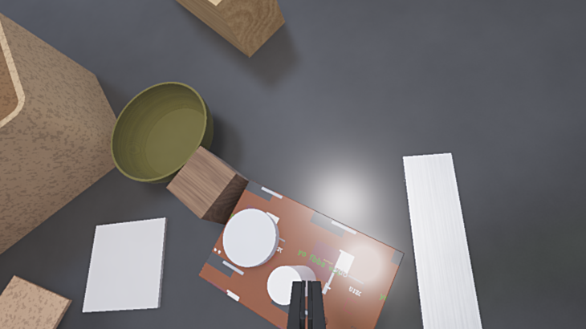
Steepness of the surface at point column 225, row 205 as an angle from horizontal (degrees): 90
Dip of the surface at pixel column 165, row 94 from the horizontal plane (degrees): 74
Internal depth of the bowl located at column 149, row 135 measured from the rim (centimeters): 2.8
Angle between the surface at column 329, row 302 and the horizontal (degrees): 0
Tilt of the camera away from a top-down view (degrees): 23
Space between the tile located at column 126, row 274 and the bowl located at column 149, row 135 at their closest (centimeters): 3.2
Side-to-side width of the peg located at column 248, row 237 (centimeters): 3.9
